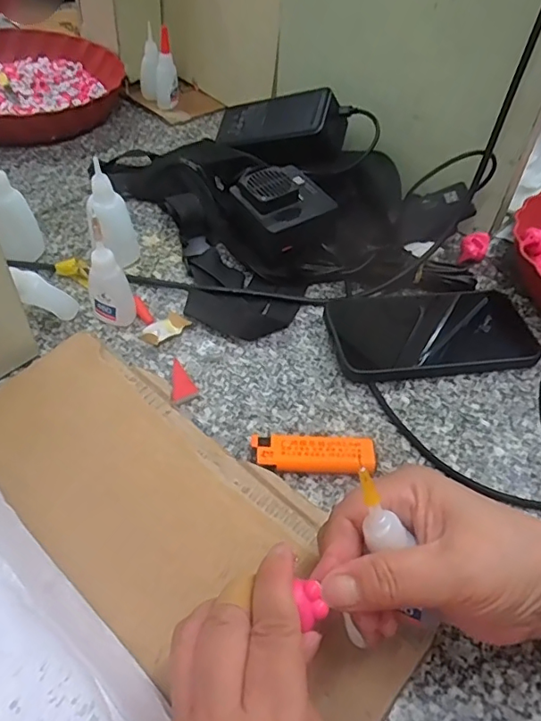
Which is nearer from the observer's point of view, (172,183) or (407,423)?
(407,423)

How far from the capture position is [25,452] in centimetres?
32.9

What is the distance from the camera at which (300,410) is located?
0.38 m

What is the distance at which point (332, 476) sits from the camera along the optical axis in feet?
1.13

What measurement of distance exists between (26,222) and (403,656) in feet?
1.42

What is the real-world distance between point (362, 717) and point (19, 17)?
107.2cm

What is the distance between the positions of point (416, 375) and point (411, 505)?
18.3 cm

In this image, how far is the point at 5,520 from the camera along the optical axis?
11.24 inches

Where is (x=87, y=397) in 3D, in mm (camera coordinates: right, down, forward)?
(-125, 25, 366)

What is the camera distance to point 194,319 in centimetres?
43.6

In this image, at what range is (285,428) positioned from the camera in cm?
37.1

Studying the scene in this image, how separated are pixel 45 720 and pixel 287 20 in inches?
24.50

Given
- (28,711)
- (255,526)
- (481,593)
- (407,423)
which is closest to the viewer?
(481,593)

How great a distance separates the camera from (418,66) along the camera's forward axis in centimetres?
49.7

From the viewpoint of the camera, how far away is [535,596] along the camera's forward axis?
0.22m

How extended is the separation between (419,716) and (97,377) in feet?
0.92

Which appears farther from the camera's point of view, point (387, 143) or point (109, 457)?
point (387, 143)

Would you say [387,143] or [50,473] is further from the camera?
[387,143]

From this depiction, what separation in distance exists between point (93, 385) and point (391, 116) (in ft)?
1.31

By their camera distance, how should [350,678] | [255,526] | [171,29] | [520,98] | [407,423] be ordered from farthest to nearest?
[171,29], [520,98], [407,423], [255,526], [350,678]

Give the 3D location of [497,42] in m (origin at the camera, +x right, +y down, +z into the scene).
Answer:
(0.188, -0.263, 0.443)

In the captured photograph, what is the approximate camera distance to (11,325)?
0.36m

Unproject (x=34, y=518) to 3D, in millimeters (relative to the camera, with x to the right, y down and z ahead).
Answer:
(-131, 88, 297)
